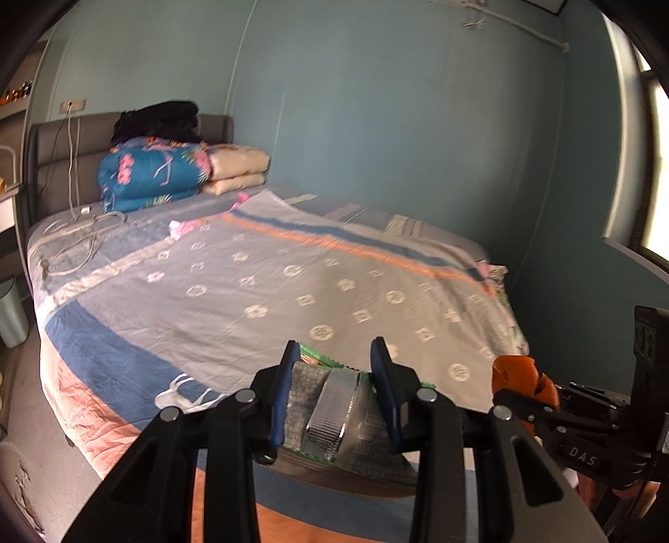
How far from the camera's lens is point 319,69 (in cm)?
145.2

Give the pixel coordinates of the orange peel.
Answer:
[521,376]

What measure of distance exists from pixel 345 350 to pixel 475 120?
164.6cm

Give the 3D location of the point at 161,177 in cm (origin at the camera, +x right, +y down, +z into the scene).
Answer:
(-87.9, -54.1, 100.4)

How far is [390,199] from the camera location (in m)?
1.680

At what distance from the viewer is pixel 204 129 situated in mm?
1693

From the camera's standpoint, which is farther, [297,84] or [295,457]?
[297,84]

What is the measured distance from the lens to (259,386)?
0.086 m

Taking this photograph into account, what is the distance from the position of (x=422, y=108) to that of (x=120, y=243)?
181.1cm

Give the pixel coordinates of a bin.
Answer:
[11, 311]

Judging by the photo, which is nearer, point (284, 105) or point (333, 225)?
point (333, 225)

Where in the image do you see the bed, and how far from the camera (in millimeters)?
[259,293], 586 millimeters

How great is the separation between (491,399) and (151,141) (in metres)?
1.696

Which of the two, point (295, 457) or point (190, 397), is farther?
point (190, 397)

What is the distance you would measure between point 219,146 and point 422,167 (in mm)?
1483

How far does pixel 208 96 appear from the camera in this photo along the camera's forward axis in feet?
5.347

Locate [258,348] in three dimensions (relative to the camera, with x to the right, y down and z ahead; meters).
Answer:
(-0.137, 0.117, 0.439)

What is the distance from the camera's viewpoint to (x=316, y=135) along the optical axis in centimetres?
169.1

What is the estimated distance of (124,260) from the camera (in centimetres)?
60.0

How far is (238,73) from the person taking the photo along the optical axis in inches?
65.90
